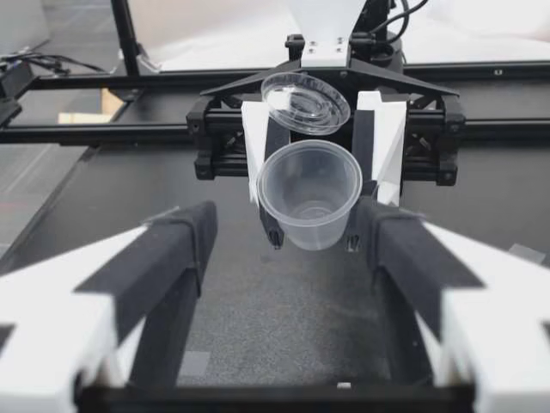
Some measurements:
Operator: Which object has the greater depth, the point at (93, 206) or the point at (139, 128)?
Robot: The point at (139, 128).
Operator: Which object has the greater depth, the point at (149, 177) or the point at (223, 337)?
Robot: The point at (149, 177).
Operator: Which object has the greater depth, the point at (94, 193) or the point at (235, 354)?
Robot: The point at (94, 193).
Operator: Distance of the point at (139, 128) relative to the point at (223, 337)?
Robot: Approximately 14.5 inches.
Operator: What's the camera depth reading for the point at (258, 318)?
Robot: Approximately 16.9 inches.
Operator: Taking depth into account, what's the distance between the point at (258, 318) and the point at (235, 354)?
Robot: Approximately 1.6 inches.
